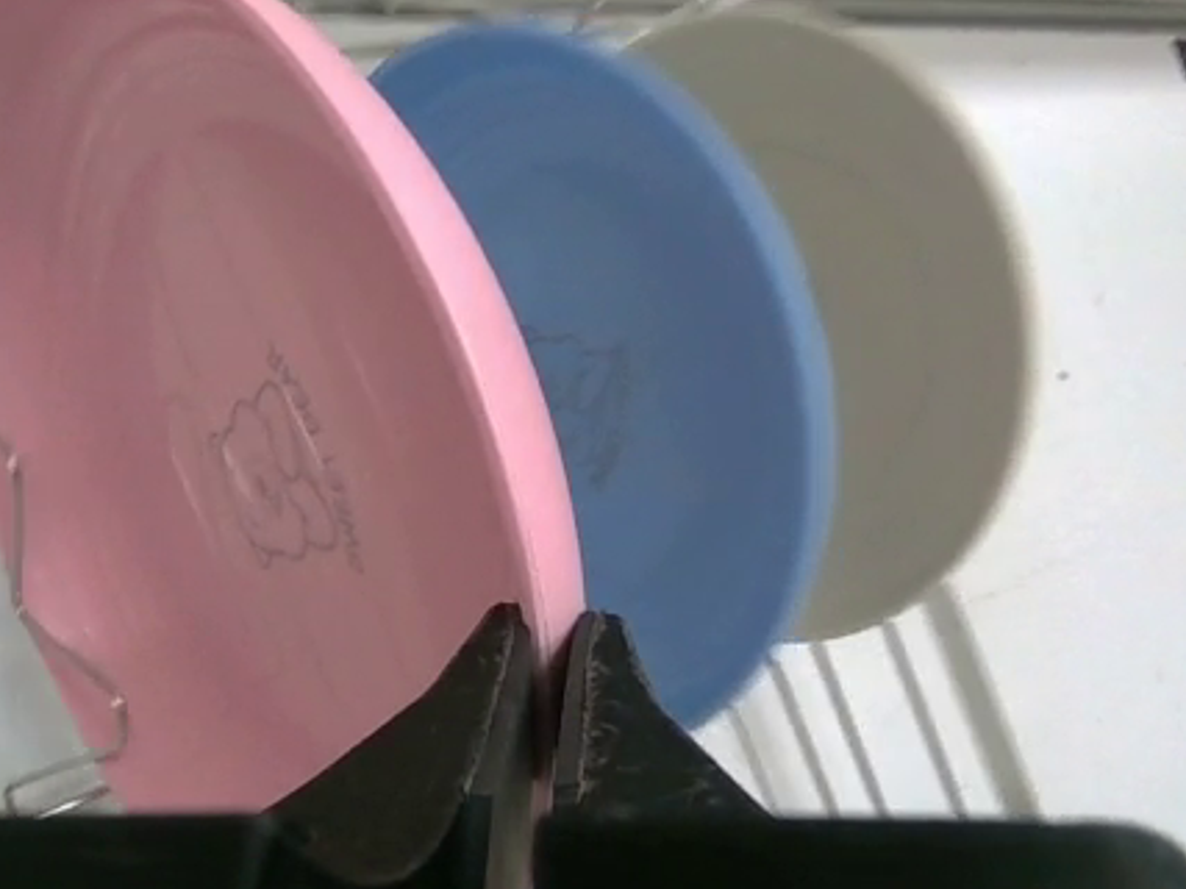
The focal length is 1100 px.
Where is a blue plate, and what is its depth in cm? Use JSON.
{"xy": [637, 245], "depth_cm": 26.6}
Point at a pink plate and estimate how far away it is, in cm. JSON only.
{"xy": [223, 320], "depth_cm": 19.1}
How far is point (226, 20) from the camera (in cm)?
14.8
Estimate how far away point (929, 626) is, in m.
0.528
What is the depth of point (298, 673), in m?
0.209
